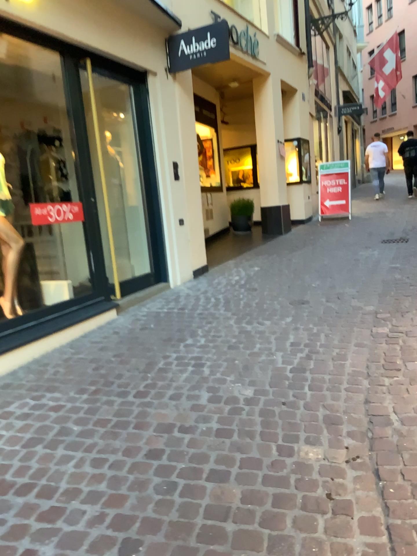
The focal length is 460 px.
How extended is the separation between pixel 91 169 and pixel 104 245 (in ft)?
2.24

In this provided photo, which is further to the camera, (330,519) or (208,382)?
(208,382)

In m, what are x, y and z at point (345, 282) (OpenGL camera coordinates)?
(1.41, -0.11, -4.74)

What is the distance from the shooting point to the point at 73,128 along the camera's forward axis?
411 centimetres

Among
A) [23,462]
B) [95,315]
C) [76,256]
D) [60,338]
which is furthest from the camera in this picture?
[76,256]

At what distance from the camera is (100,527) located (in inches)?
65.2

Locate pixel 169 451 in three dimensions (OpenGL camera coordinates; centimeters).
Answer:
(-17, -82, -212)

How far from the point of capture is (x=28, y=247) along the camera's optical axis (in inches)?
156

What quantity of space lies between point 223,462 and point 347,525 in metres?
0.59

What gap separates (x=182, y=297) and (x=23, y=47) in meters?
2.51

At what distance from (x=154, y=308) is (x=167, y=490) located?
2.56 metres

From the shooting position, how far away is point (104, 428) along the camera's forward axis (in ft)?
7.76

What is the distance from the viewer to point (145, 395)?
8.83 ft

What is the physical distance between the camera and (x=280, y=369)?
9.45 feet

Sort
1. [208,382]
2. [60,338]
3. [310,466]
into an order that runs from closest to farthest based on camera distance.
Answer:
[310,466], [208,382], [60,338]

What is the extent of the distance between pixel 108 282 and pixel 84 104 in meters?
1.59

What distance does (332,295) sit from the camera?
4316 mm

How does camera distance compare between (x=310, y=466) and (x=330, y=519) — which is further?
(x=310, y=466)

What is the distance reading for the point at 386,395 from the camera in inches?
96.5

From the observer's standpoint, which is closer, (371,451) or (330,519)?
(330,519)

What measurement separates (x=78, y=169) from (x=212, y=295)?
172 centimetres

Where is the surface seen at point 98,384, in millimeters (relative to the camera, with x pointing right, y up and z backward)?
(-684, -701, -2885)

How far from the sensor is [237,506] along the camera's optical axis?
174 centimetres
